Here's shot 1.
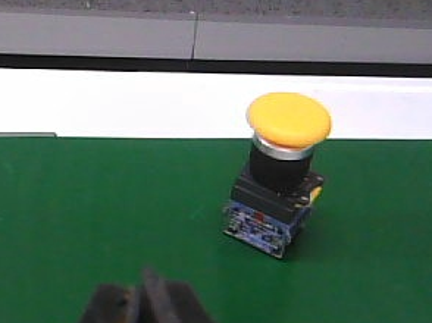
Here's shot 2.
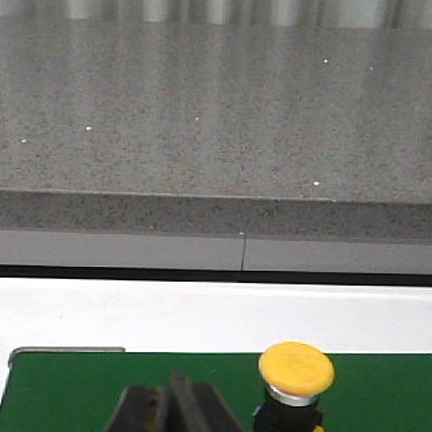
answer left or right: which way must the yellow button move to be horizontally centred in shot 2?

Left.

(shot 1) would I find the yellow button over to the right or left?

Right.

